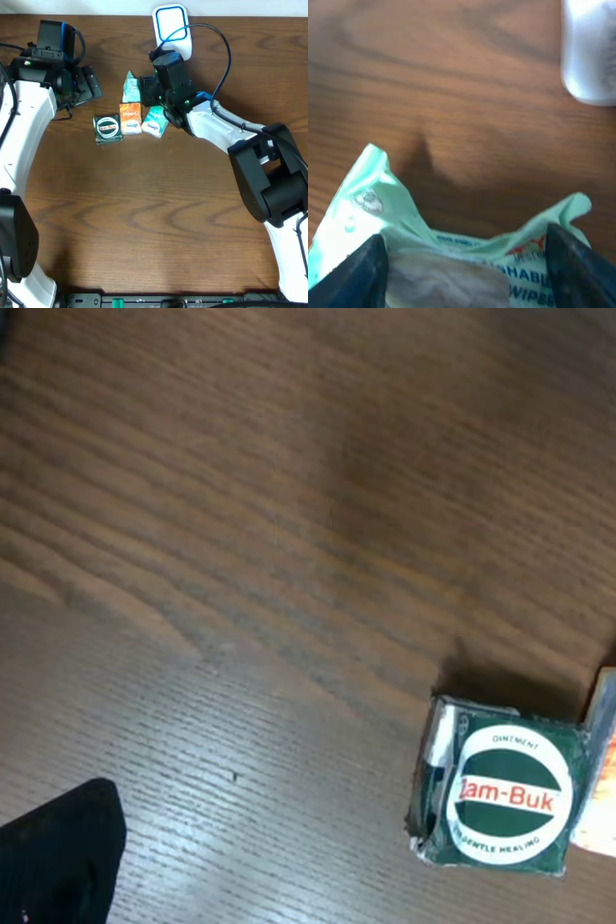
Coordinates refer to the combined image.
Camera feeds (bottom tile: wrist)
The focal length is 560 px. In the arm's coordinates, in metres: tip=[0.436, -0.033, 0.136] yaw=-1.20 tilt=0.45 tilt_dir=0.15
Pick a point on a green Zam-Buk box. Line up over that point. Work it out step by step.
Green Zam-Buk box: at (509, 793)
Where the gripper would land: (348, 689)
Error right in the picture ≈ 0.061 m
Error up in the picture ≈ -0.037 m
Picture right, in the arm's axes = (cos(yaw), sin(yaw)) = (cos(-1.20), sin(-1.20)) = (0.362, -0.932)
Picture up, in the arm's axes = (-sin(yaw), cos(yaw)) = (0.932, 0.362)
Move = error right × picture right + error up × picture up = 0.061 × (0.362, -0.932) + (-0.037) × (0.932, 0.362) = (-0.012, -0.070) m
New position = tip + move = (0.436, -0.033) + (-0.012, -0.070) = (0.424, -0.103) m
Length of the move = √((-0.012)² + (-0.070)²) = 0.071 m
Lined up to begin with (within 0.02 m)? 0.071 ≥ 0.02, so no
